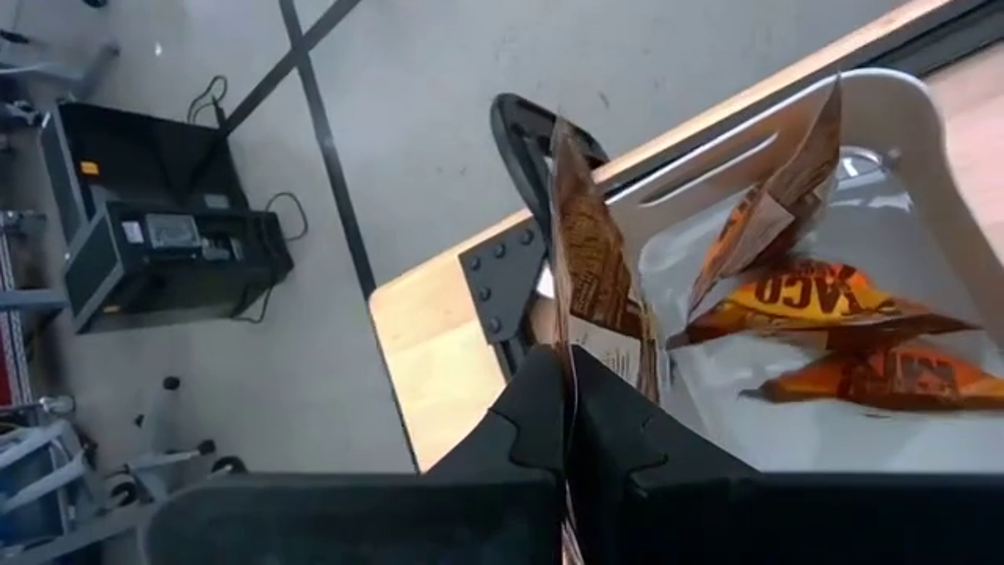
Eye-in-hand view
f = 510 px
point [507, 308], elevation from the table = 0.025 metres.
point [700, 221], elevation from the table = 0.017 metres.
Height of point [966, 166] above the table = 0.000 metres.
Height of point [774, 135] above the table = 0.063 metres.
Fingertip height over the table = 0.178 metres.
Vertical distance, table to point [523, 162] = 0.045 metres.
